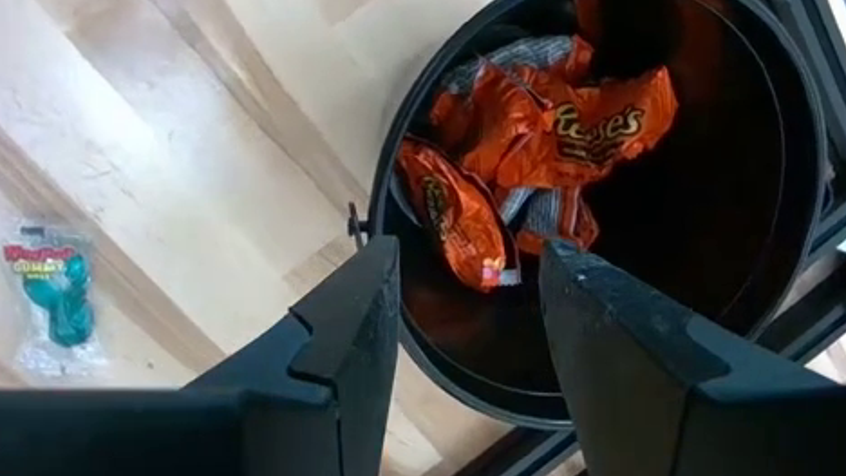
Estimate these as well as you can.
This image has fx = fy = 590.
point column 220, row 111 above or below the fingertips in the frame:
above
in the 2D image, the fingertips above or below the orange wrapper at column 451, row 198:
below
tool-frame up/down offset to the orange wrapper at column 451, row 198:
down by 4 centimetres
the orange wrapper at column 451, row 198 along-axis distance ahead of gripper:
12 centimetres
